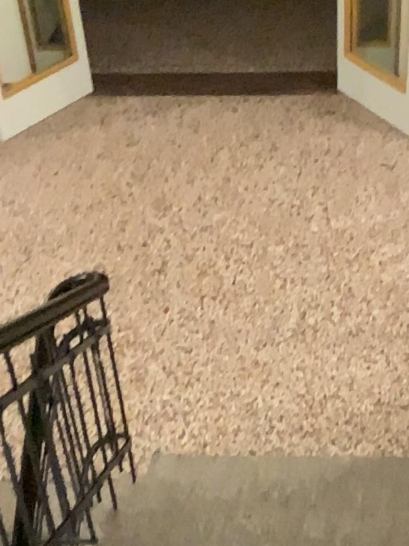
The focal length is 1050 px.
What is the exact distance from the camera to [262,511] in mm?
3507

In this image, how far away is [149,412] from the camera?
456cm

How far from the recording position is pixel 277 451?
4.15 metres

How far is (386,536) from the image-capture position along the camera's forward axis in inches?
128
